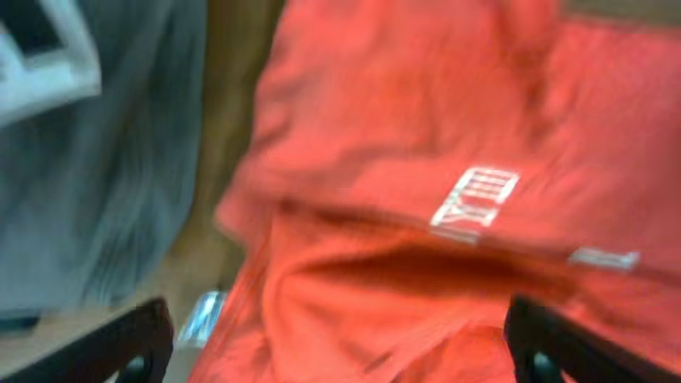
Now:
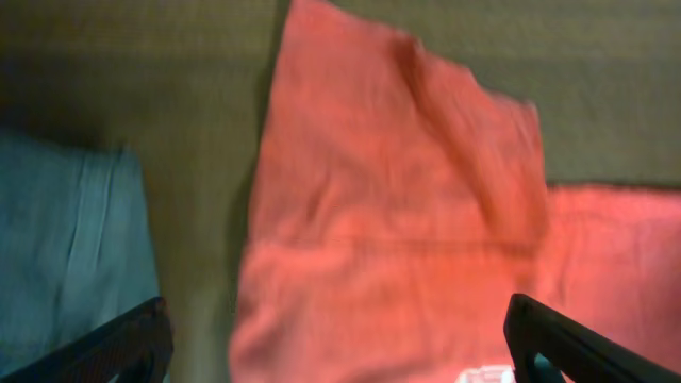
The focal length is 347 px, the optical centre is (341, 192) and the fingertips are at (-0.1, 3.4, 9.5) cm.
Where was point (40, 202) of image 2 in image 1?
out of view
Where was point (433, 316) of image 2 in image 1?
[445, 106]
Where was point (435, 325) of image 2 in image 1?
[446, 114]
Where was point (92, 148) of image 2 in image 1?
out of view
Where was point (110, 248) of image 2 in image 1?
out of view
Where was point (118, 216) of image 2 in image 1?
out of view
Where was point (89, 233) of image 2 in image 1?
out of view
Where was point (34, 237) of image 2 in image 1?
out of view
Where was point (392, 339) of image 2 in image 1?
[403, 121]
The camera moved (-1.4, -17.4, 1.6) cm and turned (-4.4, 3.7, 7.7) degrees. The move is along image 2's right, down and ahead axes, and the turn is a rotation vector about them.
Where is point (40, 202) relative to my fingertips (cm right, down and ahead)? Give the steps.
In image 1: out of view, so can't triangulate
Depth by eye ≈ 15.7 cm
Right of the camera ≈ -13.8 cm
Down from the camera ≈ 0.5 cm
From the fingertips = (right, down, depth) - fingertips = (-13.8, 0.5, 15.7) - (-0.1, 3.4, 9.5) = (-13.7, -2.9, 6.2) cm
Is that point where the fingertips would close? no
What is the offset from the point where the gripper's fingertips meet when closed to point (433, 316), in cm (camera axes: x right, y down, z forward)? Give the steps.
In image 1: (445, 106)
Lens distortion: small
Corrected for the turn = (445, 106) rotated by (4.4, -3.7, -7.7) degrees = (409, 67)
Shift in y = 67 - 316 = -249 px
Pixels from centre = 67 - 192 = -125 px
Depth = (focal length × move down - pixels from centre × move ahead) / shift = (347 × (-17.4) - (-125) × 1.6) / (-249) = (-6037.8 - (-200)) / (-249) = -5837.8 / (-249) = 23.4 cm
Right of the camera = (x - centre x) × depth / focal length = (433 - 341) × 23.4 / 347 = 6.2 cm
Down from the camera = (y - centre y) × depth / focal length = (316 - 192) × 23.4 / 347 = 8.4 cm
From the fingertips = (right, down, depth) - fingertips = (6.2, 8.4, 23.4) - (-0.1, 3.4, 9.5) = (6.3, 5.0, 13.9) cm
Is that point where the fingertips would close? no
